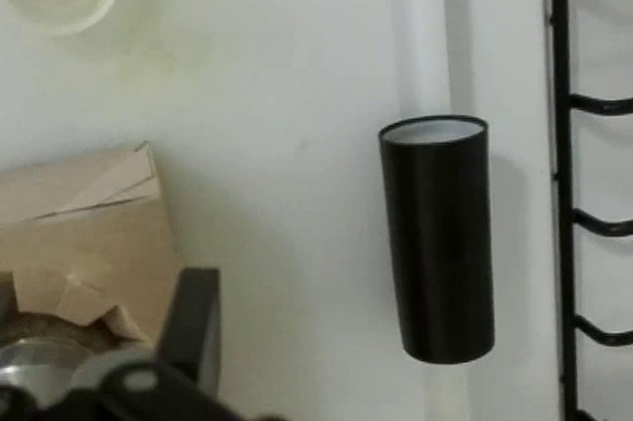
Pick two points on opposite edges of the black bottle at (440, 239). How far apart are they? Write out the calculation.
Physical span ~ 3.8 cm
Edge pixels: (390, 242), (490, 238)
Span in pixels = sqrt((490 - 390)**2 + (242 - 238)**2) = 100 px
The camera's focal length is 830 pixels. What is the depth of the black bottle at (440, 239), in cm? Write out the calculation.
Depth = focal length * physical span / span in pixels = 830 * 3.8 / 100 = 31.5 cm
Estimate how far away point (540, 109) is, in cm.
38.7
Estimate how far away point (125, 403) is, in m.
0.110
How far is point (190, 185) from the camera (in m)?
0.321
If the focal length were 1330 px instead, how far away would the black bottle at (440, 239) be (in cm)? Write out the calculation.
Depth = focal length * physical span / span in pixels = 1330 * 3.8 / 100 = 50.5 cm
